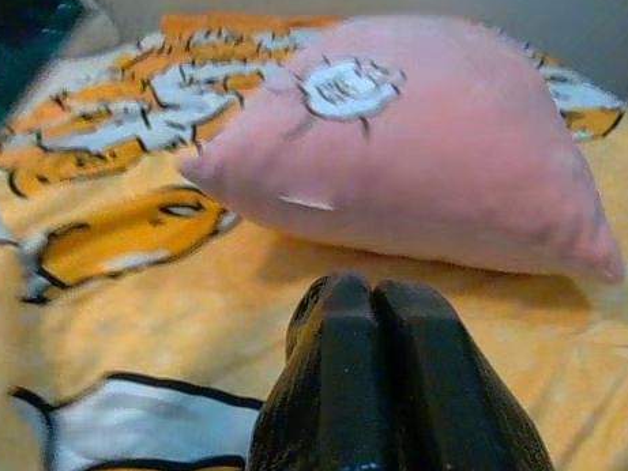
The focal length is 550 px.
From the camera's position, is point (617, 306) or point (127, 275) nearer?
point (617, 306)

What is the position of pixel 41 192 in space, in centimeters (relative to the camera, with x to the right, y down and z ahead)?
(-26.7, -4.1, 55.1)

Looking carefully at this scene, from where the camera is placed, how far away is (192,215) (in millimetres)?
471

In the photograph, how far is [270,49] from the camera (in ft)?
3.62

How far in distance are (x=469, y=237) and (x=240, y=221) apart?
19.4 cm

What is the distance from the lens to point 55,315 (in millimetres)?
378

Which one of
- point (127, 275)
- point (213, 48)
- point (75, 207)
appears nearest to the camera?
point (127, 275)

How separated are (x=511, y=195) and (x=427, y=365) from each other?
29.9cm

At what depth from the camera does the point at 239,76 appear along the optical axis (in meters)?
0.93

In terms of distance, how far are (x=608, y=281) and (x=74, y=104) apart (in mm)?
803

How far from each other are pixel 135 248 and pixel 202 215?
6.2 centimetres

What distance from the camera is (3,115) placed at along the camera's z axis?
237mm

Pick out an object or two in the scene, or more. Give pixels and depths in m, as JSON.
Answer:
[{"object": "pillow", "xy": [414, 144], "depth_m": 0.345}]

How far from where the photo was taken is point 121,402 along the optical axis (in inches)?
12.74

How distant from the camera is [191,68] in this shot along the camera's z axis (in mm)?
1003

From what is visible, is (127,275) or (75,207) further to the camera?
(75,207)

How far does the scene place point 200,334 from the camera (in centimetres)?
35.5

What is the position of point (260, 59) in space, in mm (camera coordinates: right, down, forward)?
(-97, -322, 1032)
